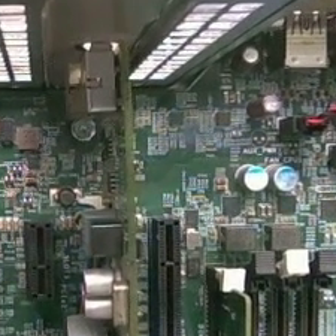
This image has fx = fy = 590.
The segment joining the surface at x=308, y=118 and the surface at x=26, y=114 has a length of 88 millimeters.
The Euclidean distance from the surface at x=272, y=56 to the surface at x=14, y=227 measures 100 millimeters.
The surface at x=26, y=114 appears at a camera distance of 189 millimeters.
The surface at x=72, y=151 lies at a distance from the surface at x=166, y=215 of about 38 millimeters.
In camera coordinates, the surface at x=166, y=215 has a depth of 198 millimeters.
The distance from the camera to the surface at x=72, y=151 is 192 millimeters.
